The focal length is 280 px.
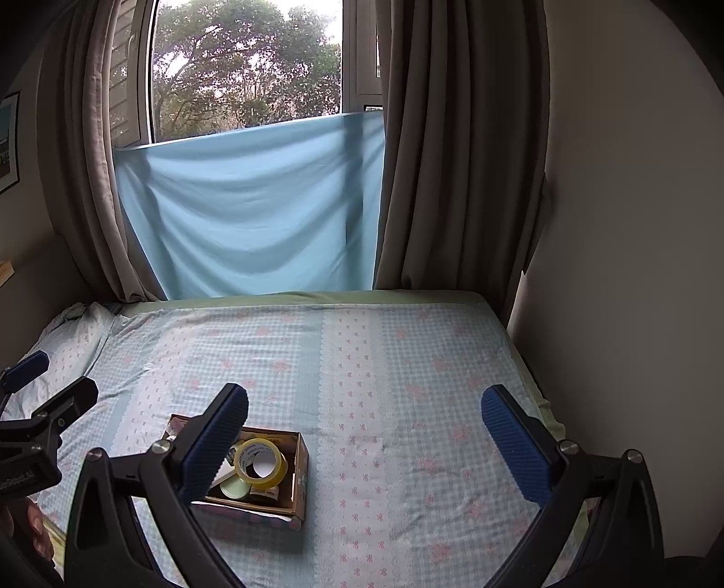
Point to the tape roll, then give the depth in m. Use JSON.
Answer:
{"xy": [261, 462], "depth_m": 0.462}

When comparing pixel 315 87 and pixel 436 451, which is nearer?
pixel 436 451

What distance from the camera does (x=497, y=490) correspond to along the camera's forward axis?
1.442 ft

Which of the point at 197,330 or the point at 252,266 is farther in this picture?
the point at 252,266

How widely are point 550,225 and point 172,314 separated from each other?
1400mm

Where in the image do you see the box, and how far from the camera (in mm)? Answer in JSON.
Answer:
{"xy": [300, 471], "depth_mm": 436}

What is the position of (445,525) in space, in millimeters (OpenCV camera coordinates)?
(163, 420, 397)

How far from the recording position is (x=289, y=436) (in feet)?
1.600

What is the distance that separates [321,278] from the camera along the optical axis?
4.012ft

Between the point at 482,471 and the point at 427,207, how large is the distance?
2.505 ft

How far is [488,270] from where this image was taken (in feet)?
3.262

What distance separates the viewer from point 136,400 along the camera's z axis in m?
0.590

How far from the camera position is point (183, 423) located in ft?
1.624

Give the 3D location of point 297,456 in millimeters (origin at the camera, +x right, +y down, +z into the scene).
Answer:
(-117, 267, 442)

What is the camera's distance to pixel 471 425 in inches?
22.63

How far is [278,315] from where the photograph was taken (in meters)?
0.888

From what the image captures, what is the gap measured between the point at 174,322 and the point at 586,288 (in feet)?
4.475

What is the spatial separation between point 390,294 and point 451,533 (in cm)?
77.4

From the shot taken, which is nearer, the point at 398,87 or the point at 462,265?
the point at 398,87
